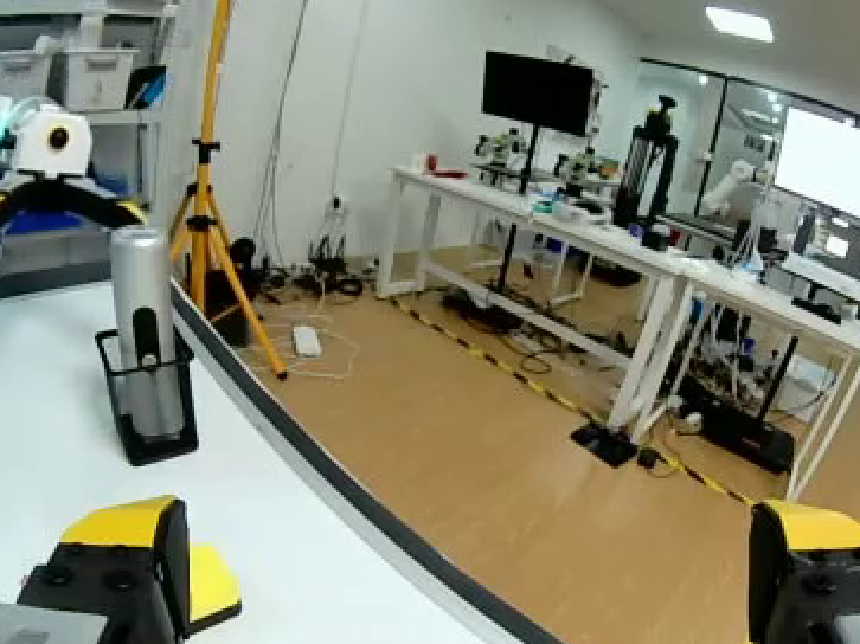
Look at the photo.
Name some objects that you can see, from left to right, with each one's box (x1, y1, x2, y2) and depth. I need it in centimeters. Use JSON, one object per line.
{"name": "white storage bin", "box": [62, 50, 135, 111], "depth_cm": 128.8}
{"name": "black monitor", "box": [481, 50, 595, 135], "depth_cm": 243.1}

